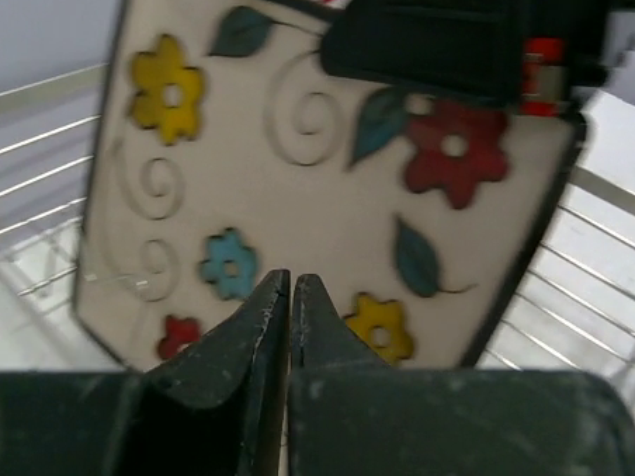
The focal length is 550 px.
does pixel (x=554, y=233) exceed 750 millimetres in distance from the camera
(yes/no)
No.
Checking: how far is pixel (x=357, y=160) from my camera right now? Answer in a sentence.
The distance between the lens and pixel (x=357, y=160) is 214 millimetres.
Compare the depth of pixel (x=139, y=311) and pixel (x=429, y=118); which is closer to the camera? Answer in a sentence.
Of pixel (x=139, y=311) and pixel (x=429, y=118), the lower depth value goes to pixel (x=429, y=118).
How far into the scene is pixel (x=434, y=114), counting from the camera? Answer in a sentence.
The distance between the lens and pixel (x=434, y=114) is 190 millimetres.
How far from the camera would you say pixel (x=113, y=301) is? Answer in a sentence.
The z-distance from the camera to pixel (x=113, y=301) is 303 millimetres.
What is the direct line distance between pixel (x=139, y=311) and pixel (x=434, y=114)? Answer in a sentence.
The actual distance between pixel (x=139, y=311) and pixel (x=434, y=114) is close to 189 millimetres.
